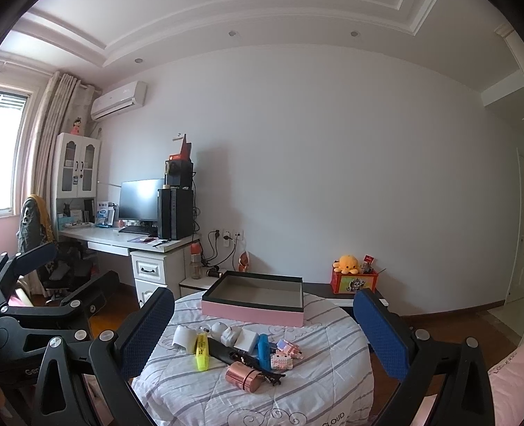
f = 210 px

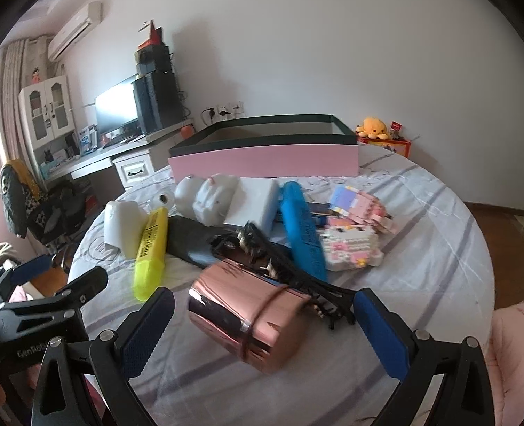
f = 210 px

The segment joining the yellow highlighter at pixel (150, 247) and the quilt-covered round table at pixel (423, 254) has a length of 22.4 centimetres.
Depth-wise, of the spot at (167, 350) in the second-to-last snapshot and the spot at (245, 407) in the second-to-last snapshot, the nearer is the spot at (245, 407) in the second-to-last snapshot.
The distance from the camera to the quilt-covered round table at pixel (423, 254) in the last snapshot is 13.5 centimetres.
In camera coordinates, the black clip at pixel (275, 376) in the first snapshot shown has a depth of 29.9 centimetres.
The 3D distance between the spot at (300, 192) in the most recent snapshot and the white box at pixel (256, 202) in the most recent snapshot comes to 4.0 centimetres.
